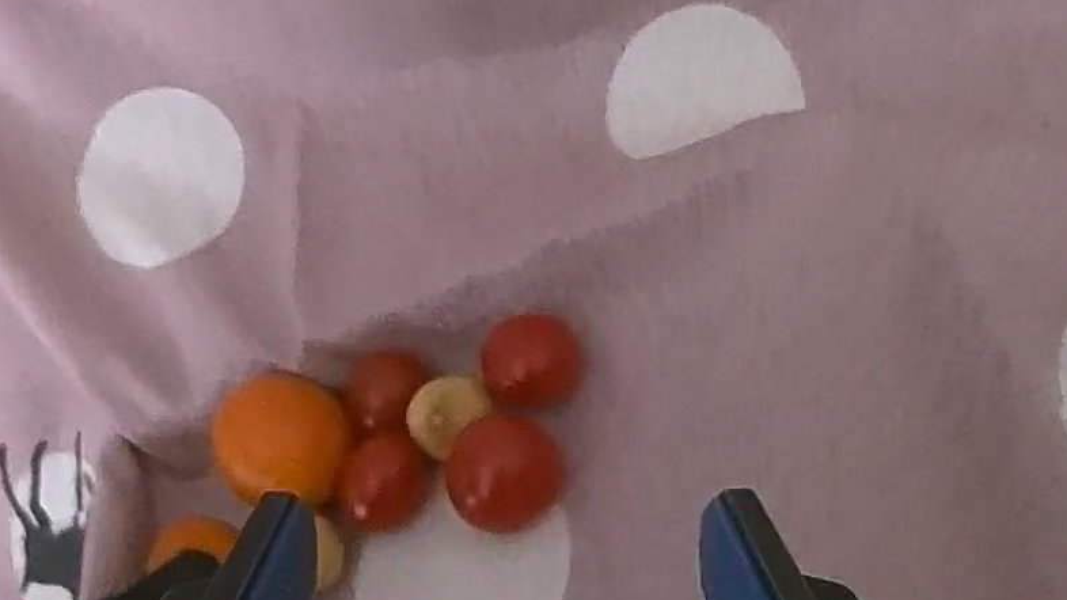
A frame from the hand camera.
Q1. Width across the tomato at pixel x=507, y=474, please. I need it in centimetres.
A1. roughly 3.2 cm

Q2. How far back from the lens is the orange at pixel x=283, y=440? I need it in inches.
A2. roughly 9.2 in

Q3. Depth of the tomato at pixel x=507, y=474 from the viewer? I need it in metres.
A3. roughly 0.209 m

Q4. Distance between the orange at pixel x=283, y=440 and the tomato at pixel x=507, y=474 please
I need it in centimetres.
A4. roughly 7.0 cm

